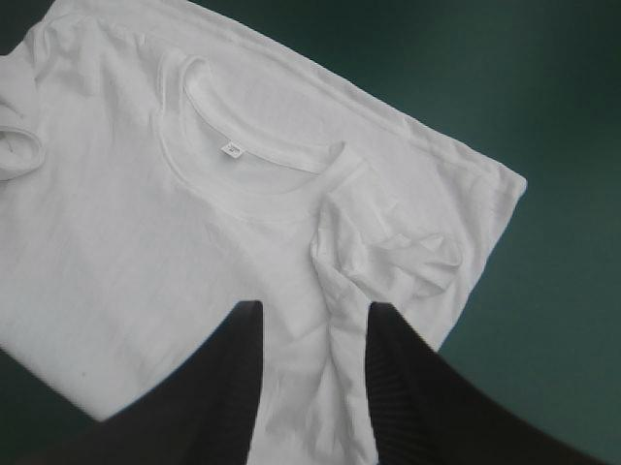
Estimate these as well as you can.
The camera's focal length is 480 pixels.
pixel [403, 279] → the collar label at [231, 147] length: 17 cm.
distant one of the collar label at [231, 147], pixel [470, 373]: The collar label at [231, 147].
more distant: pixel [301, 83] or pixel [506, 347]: Pixel [301, 83].
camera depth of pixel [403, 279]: 35 cm.
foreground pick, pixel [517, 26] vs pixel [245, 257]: Pixel [245, 257].
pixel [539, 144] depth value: 40 cm.
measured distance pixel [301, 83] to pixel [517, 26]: 20 cm.
